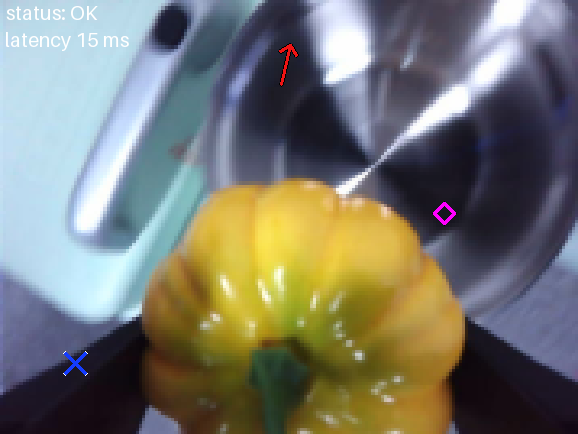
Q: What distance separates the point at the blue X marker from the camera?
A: Around 86 millimetres
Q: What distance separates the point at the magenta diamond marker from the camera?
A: Around 197 millimetres
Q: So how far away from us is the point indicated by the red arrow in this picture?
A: Around 177 millimetres
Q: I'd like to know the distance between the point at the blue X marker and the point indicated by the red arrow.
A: Around 146 millimetres
